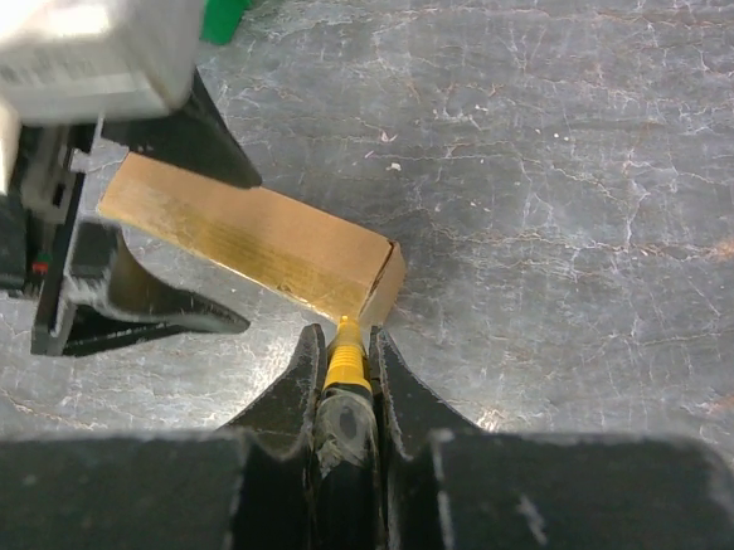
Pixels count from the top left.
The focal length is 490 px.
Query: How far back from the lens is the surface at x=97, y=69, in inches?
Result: 4.0 inches
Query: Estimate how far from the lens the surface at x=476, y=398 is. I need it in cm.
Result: 33.8 centimetres
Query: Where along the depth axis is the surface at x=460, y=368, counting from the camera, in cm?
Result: 34.3 centimetres
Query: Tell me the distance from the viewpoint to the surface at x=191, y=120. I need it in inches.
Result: 8.4 inches
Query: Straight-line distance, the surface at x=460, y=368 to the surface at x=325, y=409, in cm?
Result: 26.7 centimetres
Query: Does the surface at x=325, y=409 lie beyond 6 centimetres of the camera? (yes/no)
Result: yes
